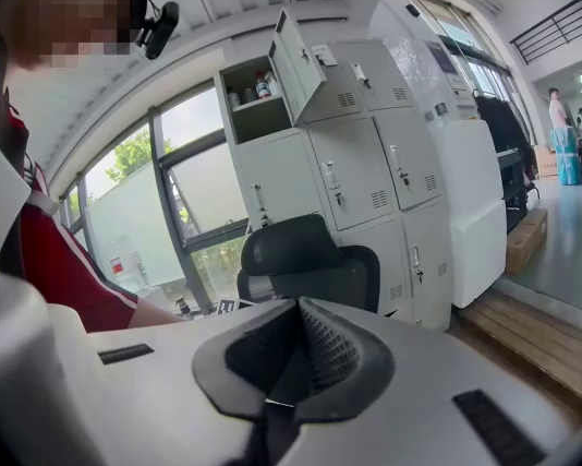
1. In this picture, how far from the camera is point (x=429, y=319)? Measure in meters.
0.730 m
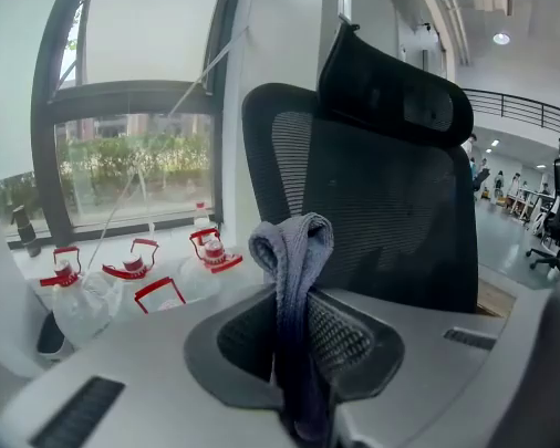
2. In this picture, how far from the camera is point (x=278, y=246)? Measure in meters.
0.096 m
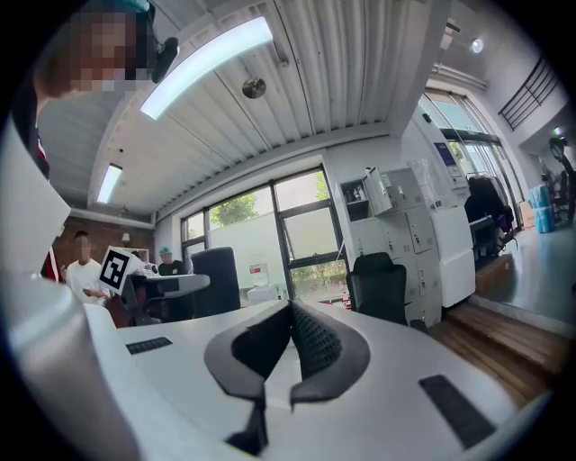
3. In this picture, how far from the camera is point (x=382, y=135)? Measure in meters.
1.729 m
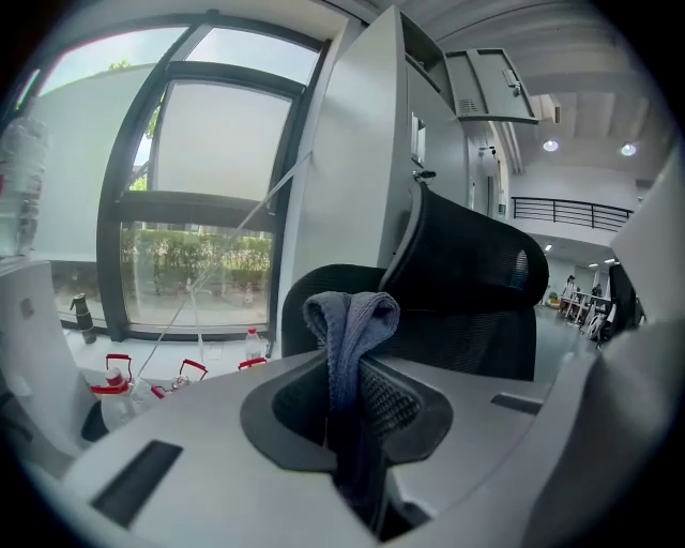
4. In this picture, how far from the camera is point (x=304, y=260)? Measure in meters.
0.488 m
